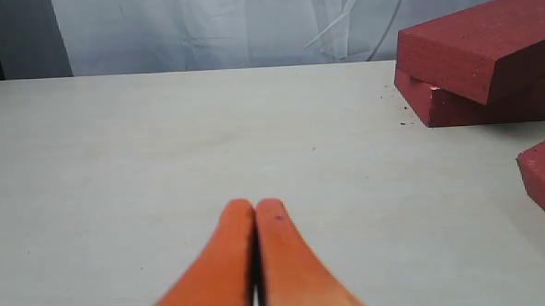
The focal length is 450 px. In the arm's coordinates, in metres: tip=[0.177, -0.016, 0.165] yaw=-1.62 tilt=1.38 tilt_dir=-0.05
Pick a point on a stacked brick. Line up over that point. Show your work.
Stacked brick: pixel (475, 48)
Spot straight below the gripper: below the picture
Offset right in the picture: about 0.228 m
Offset up in the picture: about 0.347 m
Picture right, in the arm's axes = (cos(yaw), sin(yaw)) = (cos(-1.62), sin(-1.62)) = (-0.049, -0.999)
Picture up, in the arm's axes = (-sin(yaw), cos(yaw)) = (0.999, -0.049)
Move = offset right * picture right + offset up * picture up = 0.228 * (-0.049, -0.999) + 0.347 * (0.999, -0.049) = (0.335, -0.245) m
New position = tip + move = (0.177, -0.016) + (0.335, -0.245) = (0.512, -0.261) m
Length of the move = sqrt(0.335^2 + (-0.245)^2) = 0.415 m
Lined up to begin with (within 0.02 m)? 0.415 >= 0.02, so no
